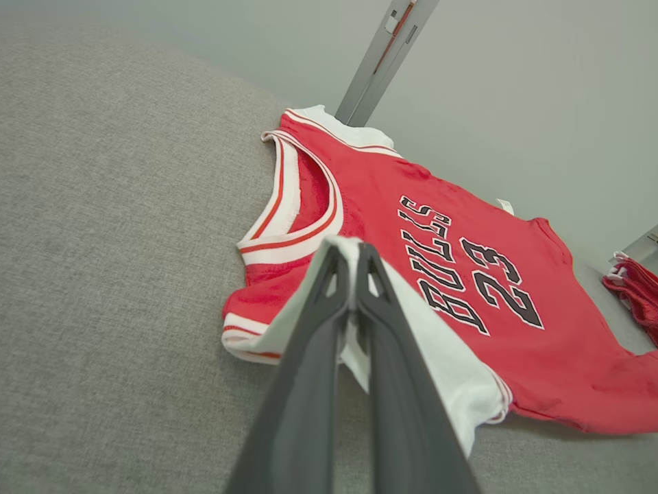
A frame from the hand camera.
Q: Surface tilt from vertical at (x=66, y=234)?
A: Approx. 90°.
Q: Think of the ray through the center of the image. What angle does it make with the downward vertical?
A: Approx. 47°.
